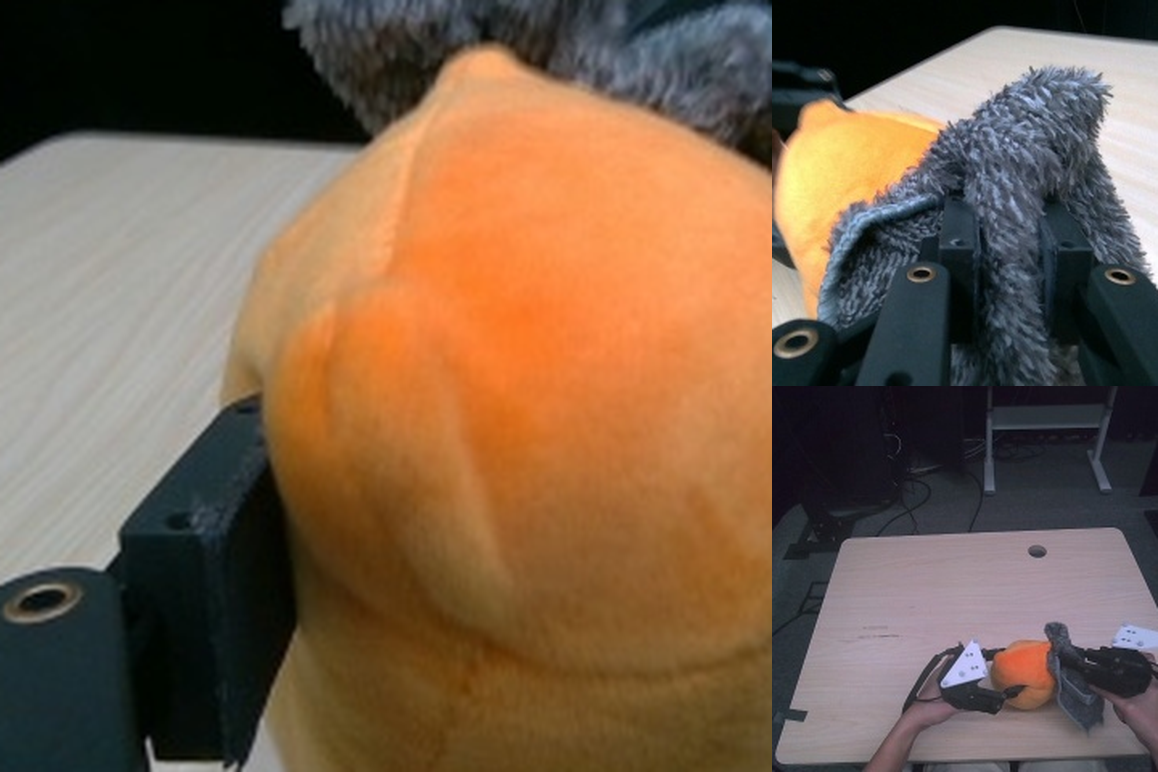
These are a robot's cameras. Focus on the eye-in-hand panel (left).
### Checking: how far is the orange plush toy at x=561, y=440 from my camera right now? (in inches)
2.7

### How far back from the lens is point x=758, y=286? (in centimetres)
7.1

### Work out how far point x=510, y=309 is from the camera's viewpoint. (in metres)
0.069

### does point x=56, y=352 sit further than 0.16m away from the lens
yes

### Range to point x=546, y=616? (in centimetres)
7.3

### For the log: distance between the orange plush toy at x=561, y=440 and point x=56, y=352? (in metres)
0.353

